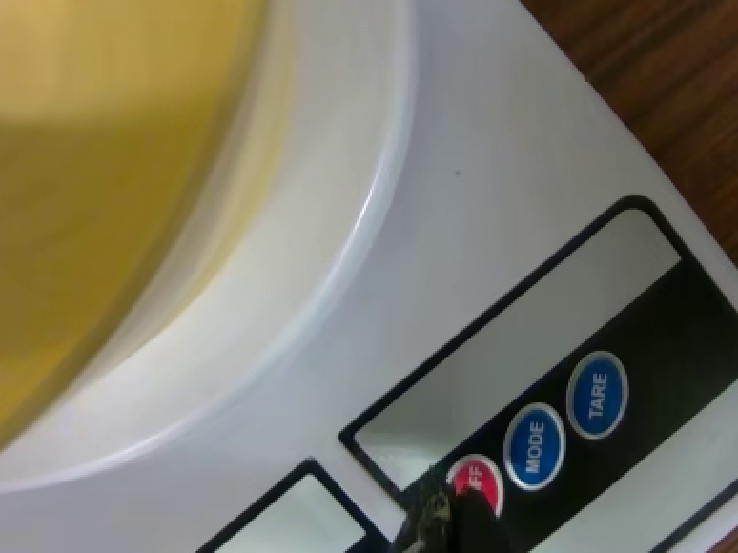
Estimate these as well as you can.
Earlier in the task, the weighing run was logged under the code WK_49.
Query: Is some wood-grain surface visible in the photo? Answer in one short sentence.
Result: Yes, some wood-grain surface is visible.
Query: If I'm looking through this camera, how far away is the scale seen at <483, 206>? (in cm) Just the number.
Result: 11
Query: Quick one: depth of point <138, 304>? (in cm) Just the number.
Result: 10
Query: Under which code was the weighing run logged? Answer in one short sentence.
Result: The weighing run was logged under WK_49.
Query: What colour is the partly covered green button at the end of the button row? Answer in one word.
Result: Red
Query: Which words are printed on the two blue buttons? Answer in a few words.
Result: TARE and MODE
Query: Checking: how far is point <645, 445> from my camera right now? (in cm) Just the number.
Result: 10
